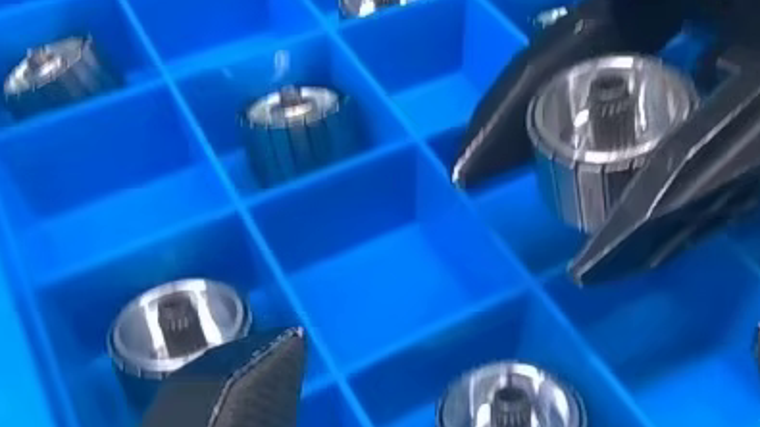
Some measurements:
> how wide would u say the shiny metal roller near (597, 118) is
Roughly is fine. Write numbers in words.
Four centimetres.
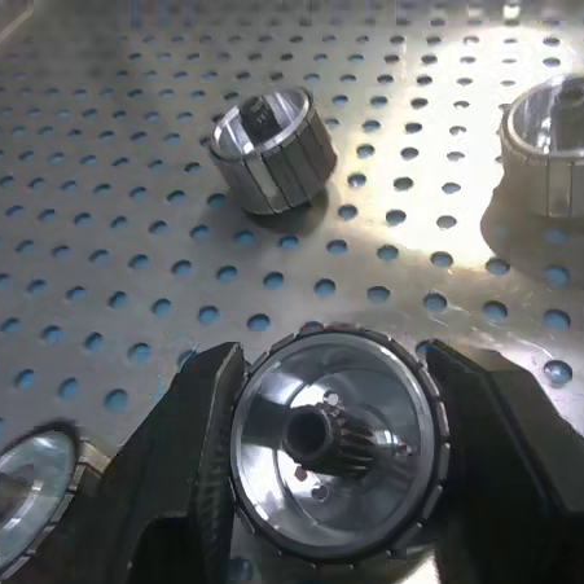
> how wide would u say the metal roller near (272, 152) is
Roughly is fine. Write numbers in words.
Three centimetres.
